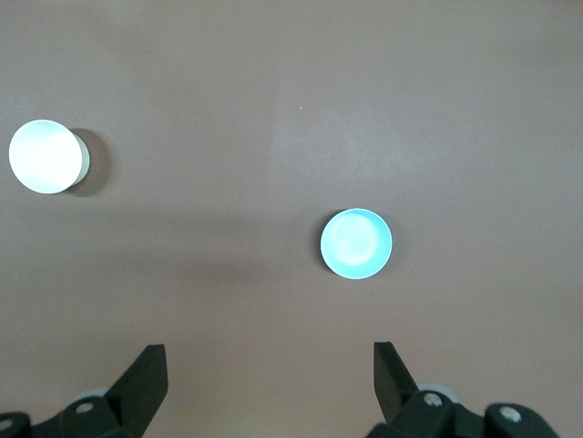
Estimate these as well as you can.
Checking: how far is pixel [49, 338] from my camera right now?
approximately 25.9 in
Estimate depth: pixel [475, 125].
approximately 23.8 in
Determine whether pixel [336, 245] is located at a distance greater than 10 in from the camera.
yes
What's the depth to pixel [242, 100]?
approximately 23.9 in
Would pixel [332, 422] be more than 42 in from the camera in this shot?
no
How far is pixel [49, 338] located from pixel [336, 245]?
approximately 22.3 in
